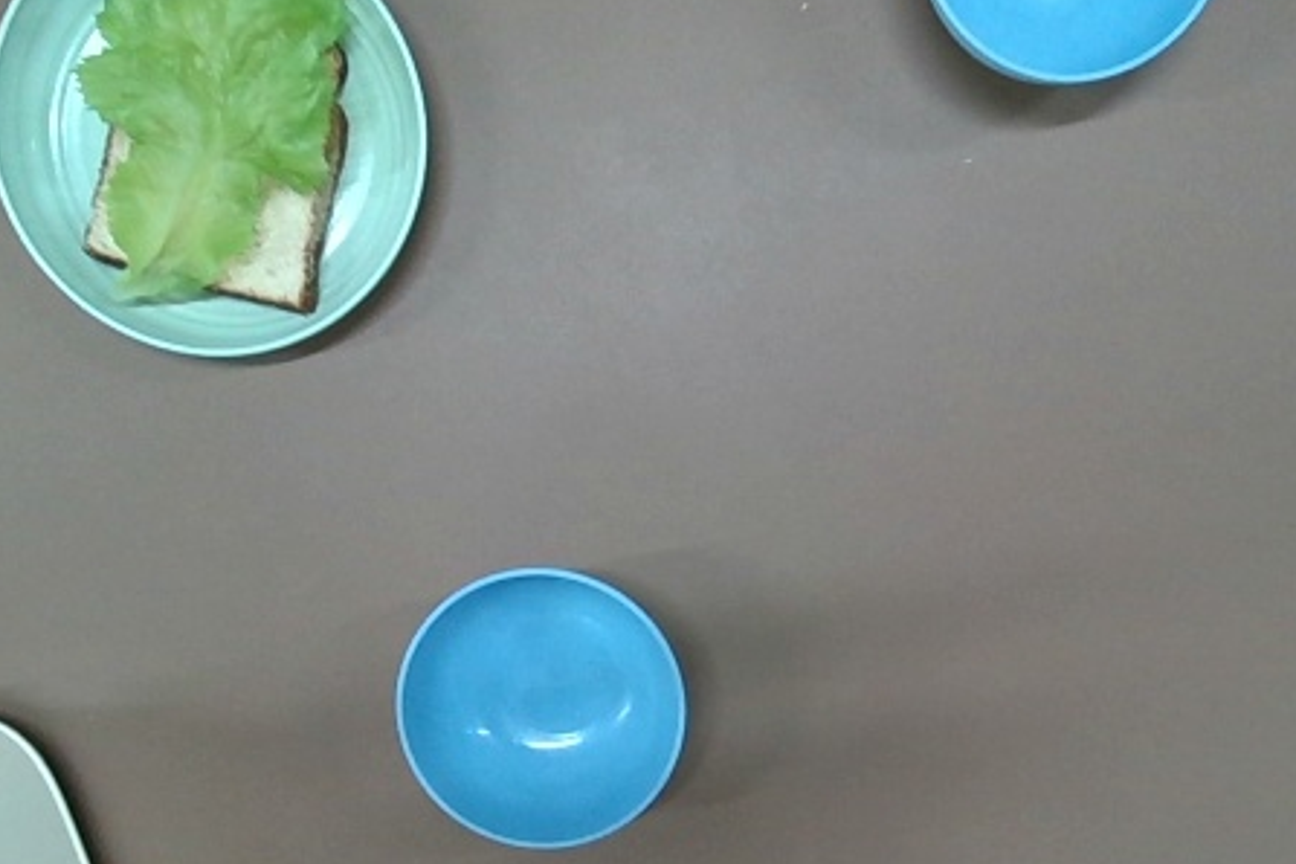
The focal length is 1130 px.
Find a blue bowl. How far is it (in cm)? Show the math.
Position in the image: (540, 705)
Opposite edges: (395, 708), (688, 708)
Size in pixels = 688 − 395 = 293 px
Physical size ≈ 13.8 cm
Distance from the camera = focal length × physical size ÷ size in pixels = 1130 × 13.8 ÷ 293 = 53.2 cm
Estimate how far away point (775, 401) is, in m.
0.554
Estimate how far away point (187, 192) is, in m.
0.500
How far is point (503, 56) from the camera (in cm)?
52.6
